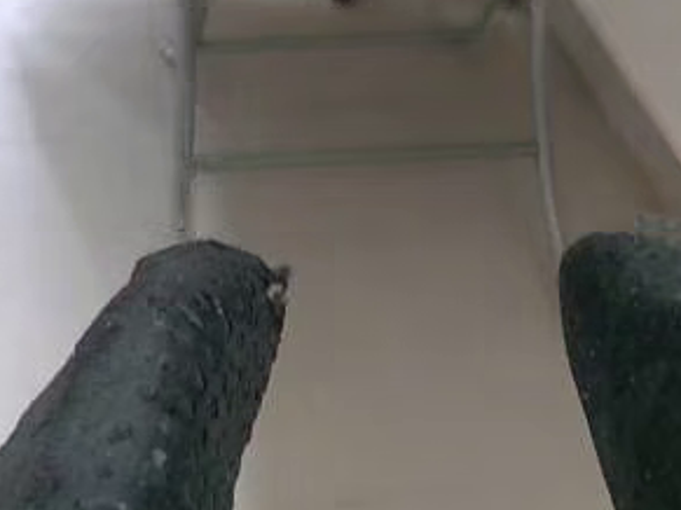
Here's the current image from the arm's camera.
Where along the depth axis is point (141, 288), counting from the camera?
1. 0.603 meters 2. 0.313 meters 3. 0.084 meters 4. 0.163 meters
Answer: 3
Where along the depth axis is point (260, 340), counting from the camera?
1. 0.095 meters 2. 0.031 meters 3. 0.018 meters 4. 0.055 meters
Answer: 1
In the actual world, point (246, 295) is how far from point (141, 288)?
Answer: 0.011 meters.
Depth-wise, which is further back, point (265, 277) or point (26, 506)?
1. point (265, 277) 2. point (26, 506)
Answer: 1
